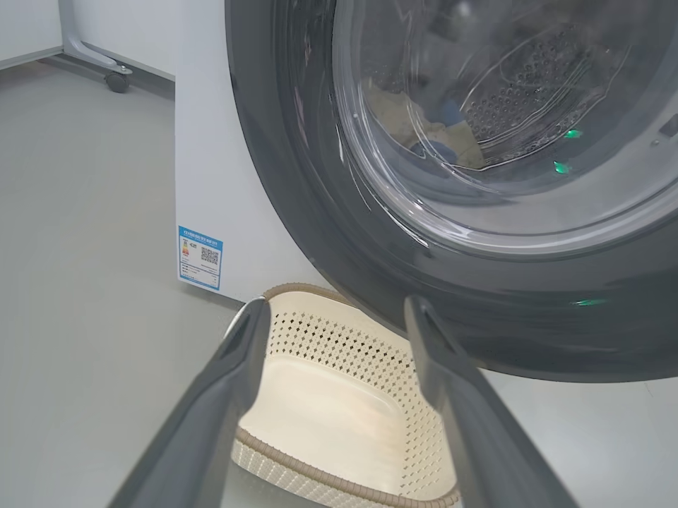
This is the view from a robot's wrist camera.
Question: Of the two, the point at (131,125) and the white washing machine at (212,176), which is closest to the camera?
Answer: the white washing machine at (212,176)

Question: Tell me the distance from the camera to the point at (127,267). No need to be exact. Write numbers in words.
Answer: forty-nine centimetres

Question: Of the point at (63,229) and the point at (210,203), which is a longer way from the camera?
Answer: the point at (63,229)

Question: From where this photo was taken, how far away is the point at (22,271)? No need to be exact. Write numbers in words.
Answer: forty-three centimetres

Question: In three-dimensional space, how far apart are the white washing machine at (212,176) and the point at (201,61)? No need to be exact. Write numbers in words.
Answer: eleven centimetres

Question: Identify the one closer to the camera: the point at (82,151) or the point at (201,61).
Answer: the point at (201,61)

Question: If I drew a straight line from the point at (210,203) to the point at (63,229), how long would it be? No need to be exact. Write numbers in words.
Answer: thirty-one centimetres

